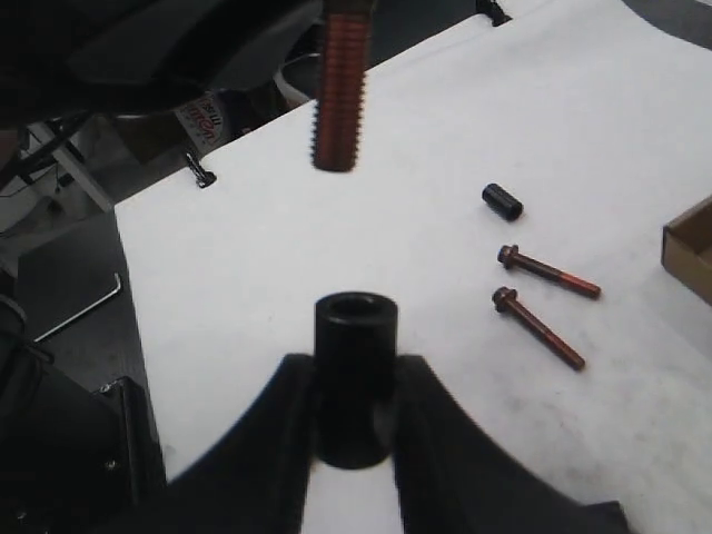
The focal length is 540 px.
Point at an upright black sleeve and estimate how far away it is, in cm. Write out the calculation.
Pixel: (356, 335)
Edge pixels: (352, 469), (357, 292)
Span in pixels = √((357 − 352)² + (469 − 292)²) = 177 px
Actual span ≈ 3.6 cm
Depth = focal length × actual span ÷ span in pixels = 540 × 3.6 ÷ 177 = 11.0 cm
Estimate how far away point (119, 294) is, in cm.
55.2
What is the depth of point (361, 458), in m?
0.11
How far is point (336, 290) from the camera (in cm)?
46.1
